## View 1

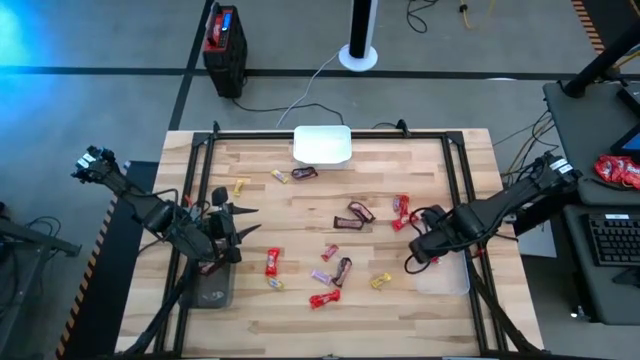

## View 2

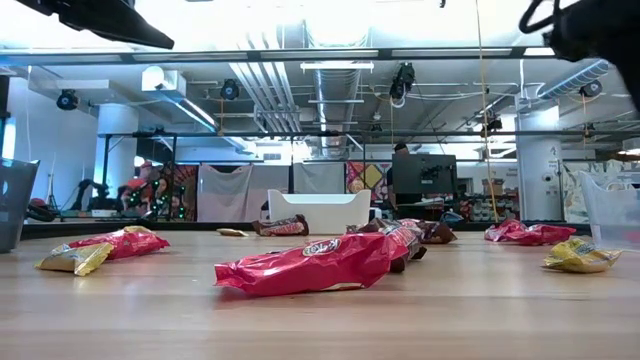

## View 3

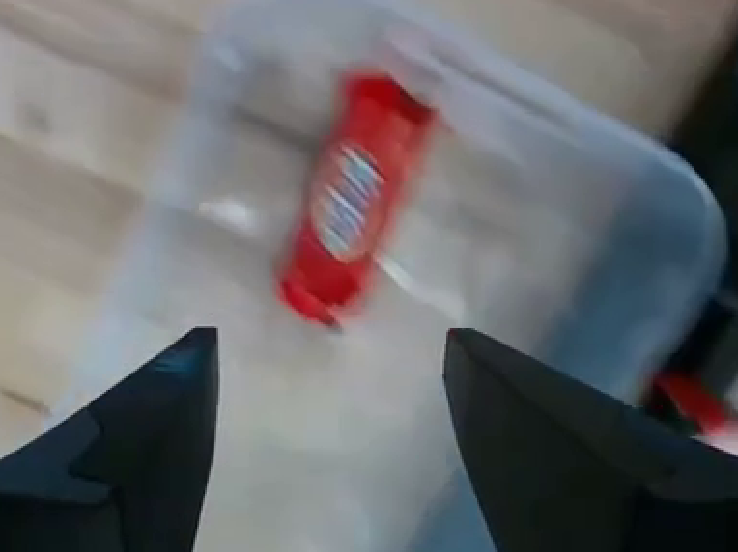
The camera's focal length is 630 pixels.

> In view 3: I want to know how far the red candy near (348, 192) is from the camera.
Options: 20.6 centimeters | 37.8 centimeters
20.6 centimeters
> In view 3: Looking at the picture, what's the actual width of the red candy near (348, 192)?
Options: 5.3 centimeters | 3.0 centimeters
3.0 centimeters
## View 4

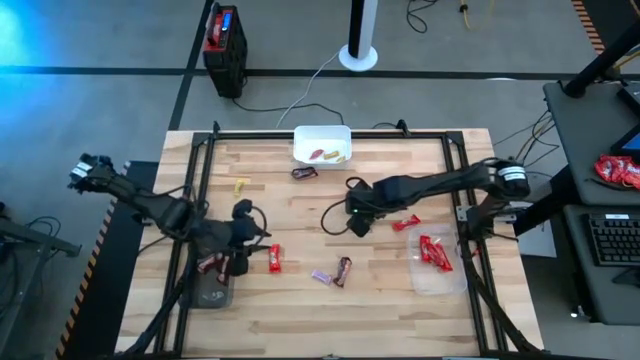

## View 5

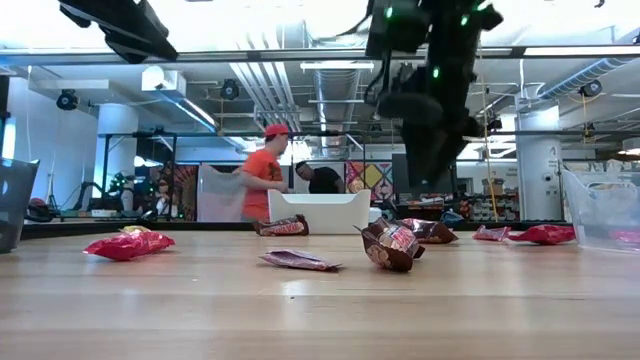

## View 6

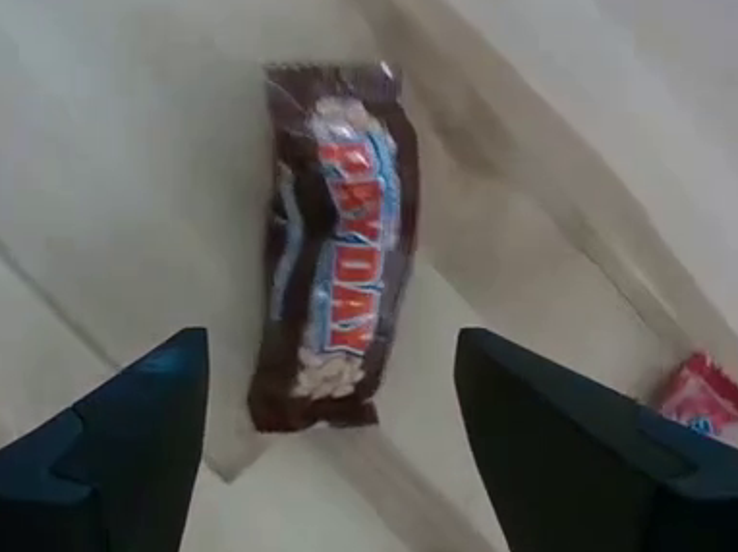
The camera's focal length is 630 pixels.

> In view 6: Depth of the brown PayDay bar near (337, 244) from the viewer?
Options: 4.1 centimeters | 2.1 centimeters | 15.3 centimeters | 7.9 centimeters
15.3 centimeters
